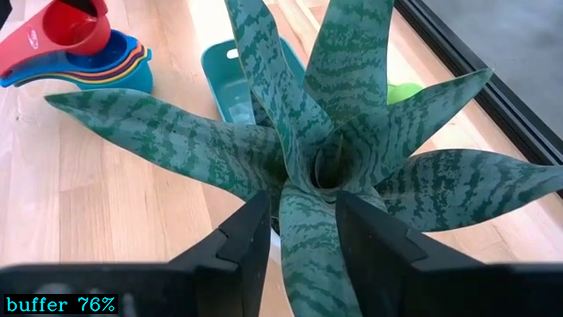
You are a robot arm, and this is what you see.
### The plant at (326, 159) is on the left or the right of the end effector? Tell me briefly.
Right, as far as I can tell.

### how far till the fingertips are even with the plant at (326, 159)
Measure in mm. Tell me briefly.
Roughly 58 millimetres.

